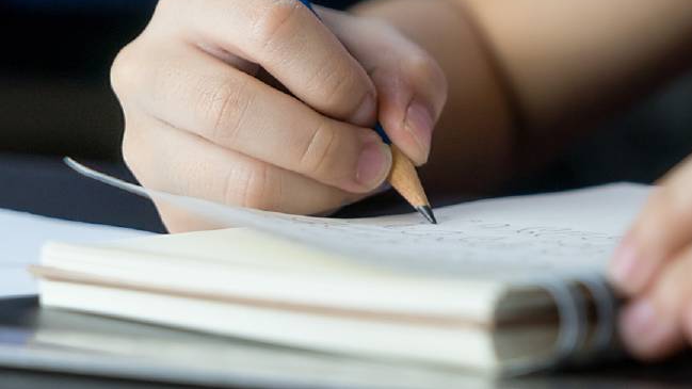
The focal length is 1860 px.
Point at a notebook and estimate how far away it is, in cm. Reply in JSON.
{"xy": [371, 280], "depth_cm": 32.2}
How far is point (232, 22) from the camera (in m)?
0.423
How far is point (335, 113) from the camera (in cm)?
42.2
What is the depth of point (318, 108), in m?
0.422
